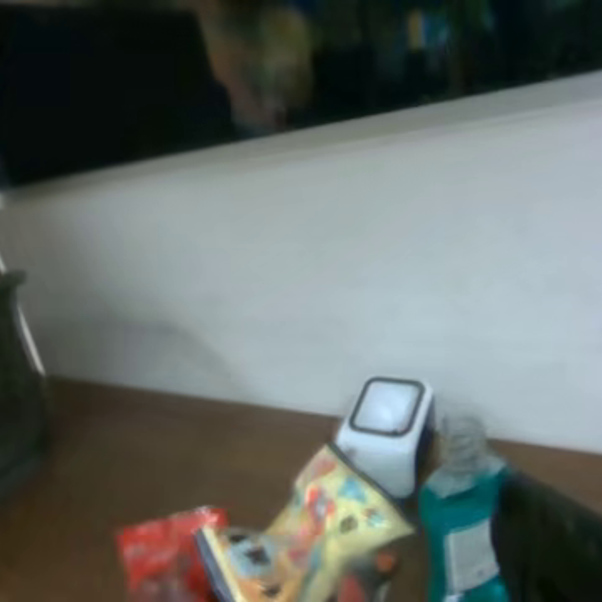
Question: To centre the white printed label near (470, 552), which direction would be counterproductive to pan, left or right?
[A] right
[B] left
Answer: B

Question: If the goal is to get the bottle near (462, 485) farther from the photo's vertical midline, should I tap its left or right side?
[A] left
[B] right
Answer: A

